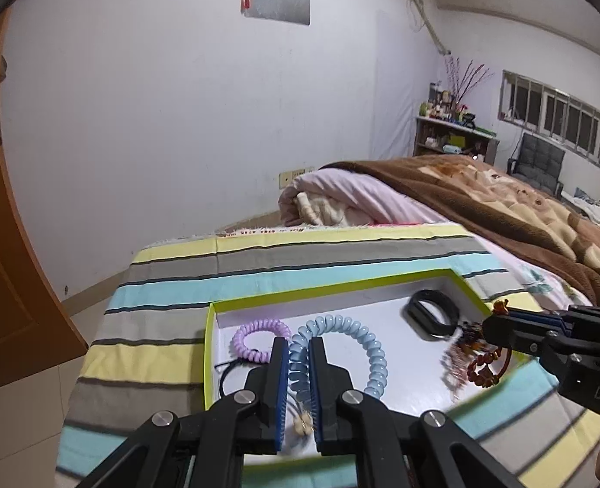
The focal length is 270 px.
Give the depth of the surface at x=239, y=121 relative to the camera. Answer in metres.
It's roughly 1.157 metres from the lens.
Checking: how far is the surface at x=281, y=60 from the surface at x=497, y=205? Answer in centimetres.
approx 117.1 centimetres
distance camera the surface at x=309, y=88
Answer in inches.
The surface at x=309, y=88 sits about 51.4 inches away.
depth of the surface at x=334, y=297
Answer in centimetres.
Somewhere near 26.6 centimetres.
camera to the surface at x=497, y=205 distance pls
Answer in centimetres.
About 64.8 centimetres from the camera.
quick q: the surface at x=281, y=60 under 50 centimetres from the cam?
no
